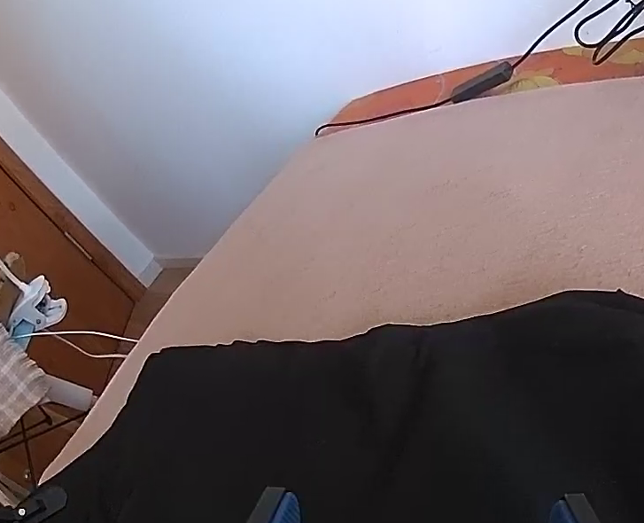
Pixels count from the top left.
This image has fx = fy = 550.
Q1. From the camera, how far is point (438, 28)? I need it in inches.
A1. Approx. 22 inches

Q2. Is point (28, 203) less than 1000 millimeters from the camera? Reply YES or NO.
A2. NO

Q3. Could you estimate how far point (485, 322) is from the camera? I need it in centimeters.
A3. Approx. 26 centimeters

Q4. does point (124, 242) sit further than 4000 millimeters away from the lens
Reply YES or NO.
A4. NO

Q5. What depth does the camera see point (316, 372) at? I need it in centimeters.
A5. Approx. 32 centimeters

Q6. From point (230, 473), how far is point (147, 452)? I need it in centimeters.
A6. Approx. 11 centimeters

